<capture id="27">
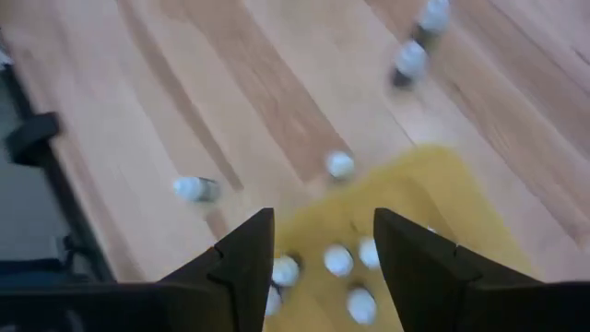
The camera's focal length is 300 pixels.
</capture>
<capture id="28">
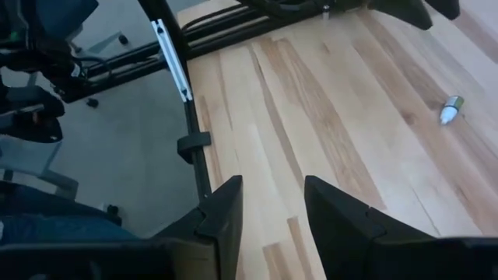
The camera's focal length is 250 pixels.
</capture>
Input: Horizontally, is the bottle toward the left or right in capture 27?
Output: Left
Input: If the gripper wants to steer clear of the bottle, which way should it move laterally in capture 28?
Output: Left
